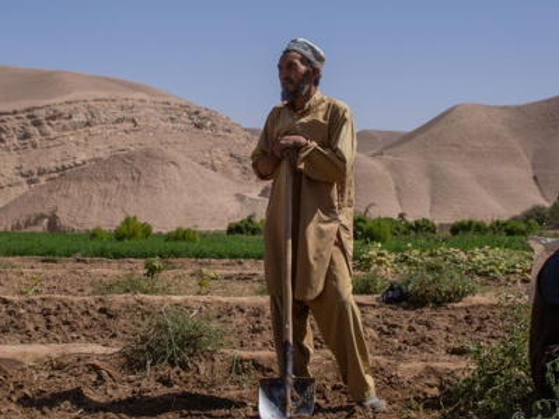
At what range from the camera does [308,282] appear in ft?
15.6

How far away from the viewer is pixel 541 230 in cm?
3155

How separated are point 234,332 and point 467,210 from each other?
66.9 m

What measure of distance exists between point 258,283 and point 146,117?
61795 millimetres

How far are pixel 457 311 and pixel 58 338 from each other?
315cm

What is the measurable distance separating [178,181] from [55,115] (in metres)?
15.3

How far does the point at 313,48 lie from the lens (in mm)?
4956

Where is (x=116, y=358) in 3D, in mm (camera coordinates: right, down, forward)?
(-935, 856, 5769)

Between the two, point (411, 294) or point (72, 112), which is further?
point (72, 112)

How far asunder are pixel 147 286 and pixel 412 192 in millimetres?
64954

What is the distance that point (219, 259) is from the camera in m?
17.3

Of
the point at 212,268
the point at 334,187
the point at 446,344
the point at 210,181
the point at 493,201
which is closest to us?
the point at 334,187

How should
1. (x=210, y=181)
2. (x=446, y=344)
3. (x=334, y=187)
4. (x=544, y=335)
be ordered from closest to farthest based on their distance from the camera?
(x=544, y=335) → (x=334, y=187) → (x=446, y=344) → (x=210, y=181)

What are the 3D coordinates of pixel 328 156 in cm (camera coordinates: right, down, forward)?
(24, -26, 484)

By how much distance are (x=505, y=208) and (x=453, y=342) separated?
7224 cm

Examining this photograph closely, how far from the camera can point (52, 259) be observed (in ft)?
55.9

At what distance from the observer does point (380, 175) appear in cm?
7473

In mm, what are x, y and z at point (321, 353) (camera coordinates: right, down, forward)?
(261, 895, 6169)

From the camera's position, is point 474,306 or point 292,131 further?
point 474,306

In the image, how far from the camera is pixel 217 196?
2270 inches

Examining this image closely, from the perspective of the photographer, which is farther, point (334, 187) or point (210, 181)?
point (210, 181)

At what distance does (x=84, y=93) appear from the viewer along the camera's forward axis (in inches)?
2880

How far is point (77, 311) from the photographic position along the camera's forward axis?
753cm
